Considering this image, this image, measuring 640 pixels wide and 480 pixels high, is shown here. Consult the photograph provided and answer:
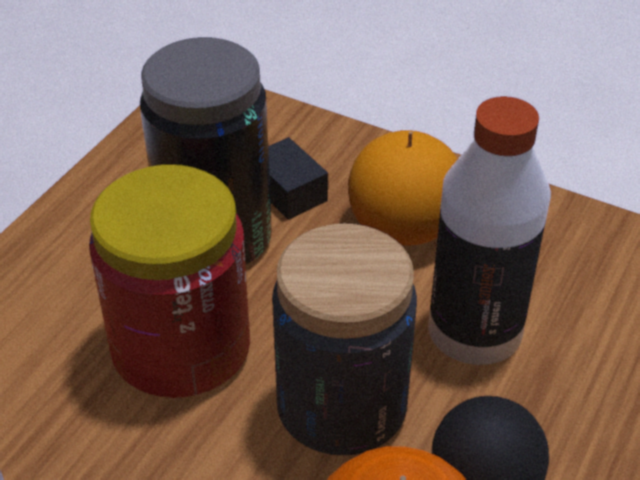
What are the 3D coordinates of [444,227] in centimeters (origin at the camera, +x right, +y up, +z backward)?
(6.4, 0.6, -56.0)

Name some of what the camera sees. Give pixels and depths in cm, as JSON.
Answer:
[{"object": "jar", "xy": [171, 279], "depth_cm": 52.9}, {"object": "block", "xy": [295, 179], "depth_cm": 68.3}]

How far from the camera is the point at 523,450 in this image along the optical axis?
19.97 inches

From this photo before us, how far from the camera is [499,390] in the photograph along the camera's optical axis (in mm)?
596

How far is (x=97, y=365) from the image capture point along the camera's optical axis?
60.8 cm

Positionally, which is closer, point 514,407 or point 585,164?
point 514,407

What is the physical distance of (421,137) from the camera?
65.0cm

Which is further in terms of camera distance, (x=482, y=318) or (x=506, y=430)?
(x=482, y=318)

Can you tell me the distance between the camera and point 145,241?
1.725ft

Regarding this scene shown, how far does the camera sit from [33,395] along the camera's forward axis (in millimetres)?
593

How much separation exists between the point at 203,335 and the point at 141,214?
7.0 cm

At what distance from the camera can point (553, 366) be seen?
23.93 inches

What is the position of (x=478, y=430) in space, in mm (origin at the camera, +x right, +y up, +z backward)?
(74, -89, -510)

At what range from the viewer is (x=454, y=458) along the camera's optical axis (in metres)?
0.512

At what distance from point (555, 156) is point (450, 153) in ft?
0.391

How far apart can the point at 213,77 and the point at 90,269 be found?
0.153 metres

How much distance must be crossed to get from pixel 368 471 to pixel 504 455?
0.231ft

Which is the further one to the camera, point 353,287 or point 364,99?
point 364,99
